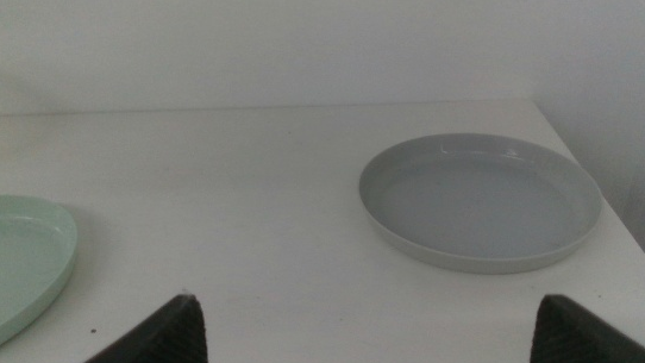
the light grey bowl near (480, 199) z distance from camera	434 millimetres
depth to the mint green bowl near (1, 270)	384 millimetres
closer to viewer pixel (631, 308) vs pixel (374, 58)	pixel (631, 308)
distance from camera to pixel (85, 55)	609 millimetres
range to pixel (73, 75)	623 millimetres
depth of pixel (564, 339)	100 millimetres
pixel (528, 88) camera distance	608 millimetres
